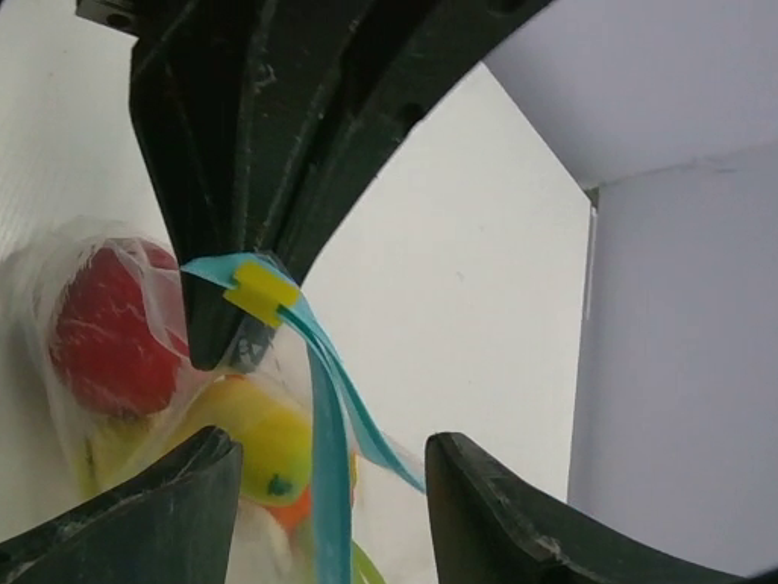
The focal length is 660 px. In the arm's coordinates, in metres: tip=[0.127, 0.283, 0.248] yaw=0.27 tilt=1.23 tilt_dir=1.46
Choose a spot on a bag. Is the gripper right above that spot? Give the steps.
Bag: at (135, 430)
Where the gripper would land: (331, 439)
Error right in the picture ≈ 0.011 m (measured in the arm's xy plane; from this camera angle, the point appears left of the landing spot)
Error up in the picture ≈ 0.008 m
Picture right, in the arm's axes = (cos(yaw), sin(yaw)) = (cos(0.27), sin(0.27)) = (0.964, 0.267)
Picture up, in the arm's axes = (-sin(yaw), cos(yaw)) = (-0.267, 0.964)
Move = error right · picture right + error up · picture up = 0.011 · (0.964, 0.267) + 0.008 · (-0.267, 0.964) = (0.008, 0.011) m
Goal = tip + move = (0.127, 0.283) + (0.008, 0.011) = (0.135, 0.294) m
Length of the move = √(0.008² + 0.011²) = 0.014 m
Lined up (within 0.02 m)? 0.014 < 0.02, so yes
